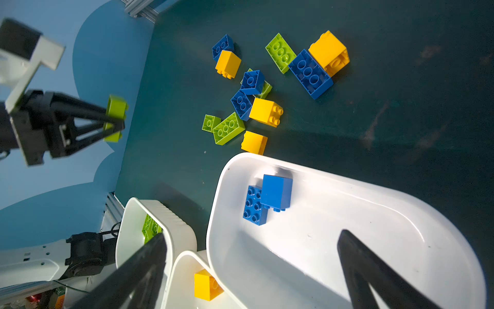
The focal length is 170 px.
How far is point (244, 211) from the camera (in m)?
0.27
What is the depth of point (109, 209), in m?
0.70
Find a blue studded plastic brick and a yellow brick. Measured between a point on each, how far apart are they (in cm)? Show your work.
Blue studded plastic brick: pixel (312, 76), depth ≈ 24.0 cm
Yellow brick: pixel (328, 52), depth ≈ 22.2 cm
Gap in the image plane ≈ 2.7 cm
Depth gap = 24.0 − 22.2 = 1.8 cm
Straight-line distance = √(gap in the image plane² + depth gap²) = √(2.7² + 1.8²) = 3.2 cm
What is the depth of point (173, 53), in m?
0.56
